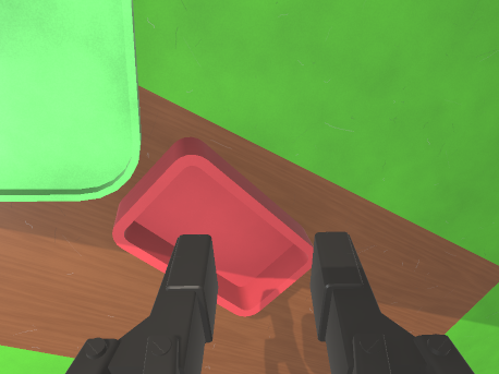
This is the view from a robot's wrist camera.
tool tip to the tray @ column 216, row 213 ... 12.6 cm.
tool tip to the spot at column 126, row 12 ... 13.5 cm.
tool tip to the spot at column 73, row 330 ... 22.2 cm.
